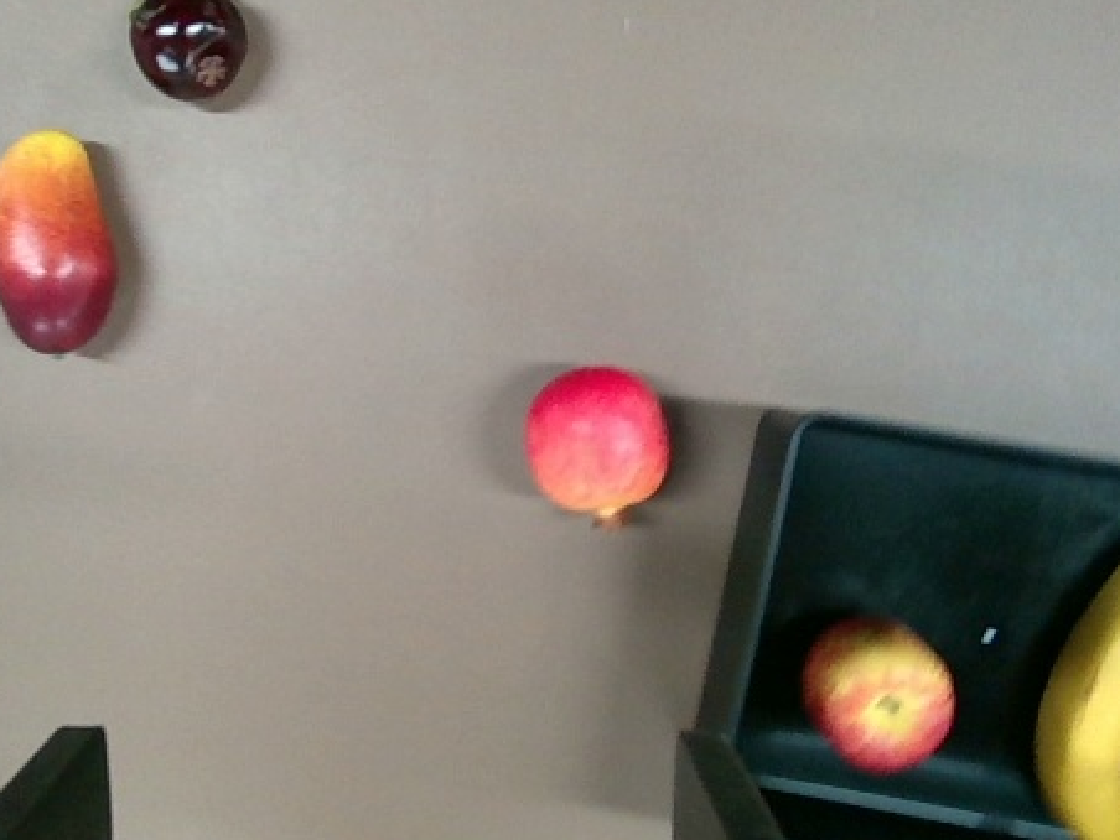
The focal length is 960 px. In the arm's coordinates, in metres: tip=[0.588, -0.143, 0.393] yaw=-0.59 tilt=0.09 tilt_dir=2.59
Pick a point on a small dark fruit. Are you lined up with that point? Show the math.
Small dark fruit: pixel (187, 28)
Spot straight below the gripper: (493, 461)
Error right in the picture ≈ -0.151 m
Error up in the picture ≈ 0.233 m
Picture right, in the arm's axes = (cos(yaw), sin(yaw)) = (cos(-0.59), sin(-0.59)) = (0.831, -0.556)
Picture up, in the arm's axes = (-sin(yaw), cos(yaw)) = (0.556, 0.831)
Move = error right · picture right + error up · picture up = -0.151 · (0.831, -0.556) + 0.233 · (0.556, 0.831) = (0.004, 0.278) m
New position = tip + move = (0.588, -0.143) + (0.004, 0.278) = (0.592, 0.135) m
Distance to move = √(0.004² + 0.278²) = 0.278 m
Lined up (within 0.02 m)? 0.278 ≥ 0.02, so no
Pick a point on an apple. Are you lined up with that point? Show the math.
Apple: pixel (875, 685)
Spot straight below the gripper: (493, 461)
Error right in the picture ≈ 0.197 m
Error up in the picture ≈ -0.109 m
Picture right, in the arm's axes = (cos(yaw), sin(yaw)) = (cos(-0.59), sin(-0.59)) = (0.831, -0.556)
Picture up, in the arm's axes = (-sin(yaw), cos(yaw)) = (0.556, 0.831)
Move = error right · picture right + error up · picture up = 0.197 · (0.831, -0.556) + (-0.109) · (0.556, 0.831) = (0.103, -0.200) m
New position = tip + move = (0.588, -0.143) + (0.103, -0.200) = (0.691, -0.343) m
Distance to move = √(0.103² + (-0.200)²) = 0.225 m
Lined up (within 0.02 m)? 0.225 ≥ 0.02, so no
